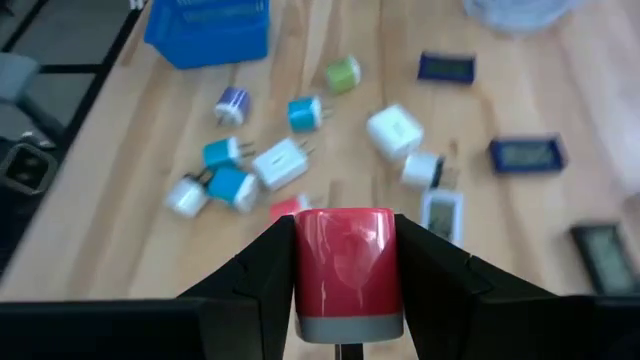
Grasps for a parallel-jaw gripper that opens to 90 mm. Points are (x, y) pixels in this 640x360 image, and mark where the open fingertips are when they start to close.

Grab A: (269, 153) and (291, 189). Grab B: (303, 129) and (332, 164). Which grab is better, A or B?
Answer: A

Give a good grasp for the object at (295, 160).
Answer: [[273, 139], [322, 180]]

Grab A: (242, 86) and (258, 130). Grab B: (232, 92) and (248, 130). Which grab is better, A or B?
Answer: B

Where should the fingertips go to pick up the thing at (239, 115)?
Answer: [[222, 141], [242, 85]]

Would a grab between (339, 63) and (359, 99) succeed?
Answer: Yes

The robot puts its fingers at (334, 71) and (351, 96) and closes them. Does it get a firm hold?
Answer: Yes

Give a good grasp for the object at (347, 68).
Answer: [[313, 78], [376, 87]]

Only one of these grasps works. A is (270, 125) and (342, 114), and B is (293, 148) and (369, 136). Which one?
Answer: A

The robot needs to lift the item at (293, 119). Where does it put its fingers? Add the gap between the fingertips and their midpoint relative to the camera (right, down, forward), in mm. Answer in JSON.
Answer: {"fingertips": [[281, 122], [330, 118]], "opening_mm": 55, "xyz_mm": [-13, -65, 368]}

